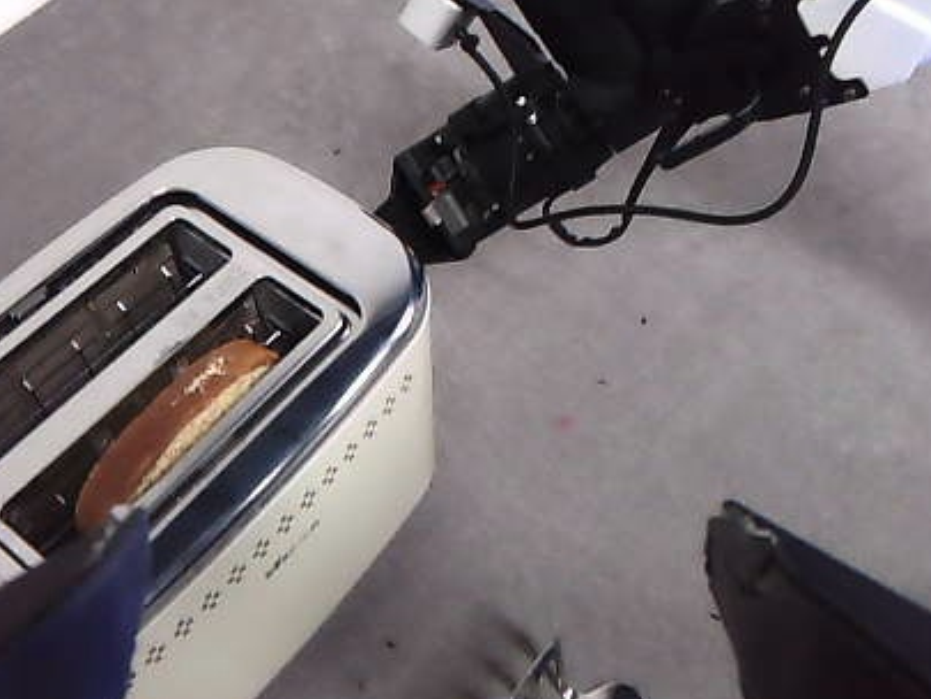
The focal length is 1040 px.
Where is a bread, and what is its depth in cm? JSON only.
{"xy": [221, 375], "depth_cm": 41.2}
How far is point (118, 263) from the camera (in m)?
0.446
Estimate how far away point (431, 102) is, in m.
0.748
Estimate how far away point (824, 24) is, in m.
0.460
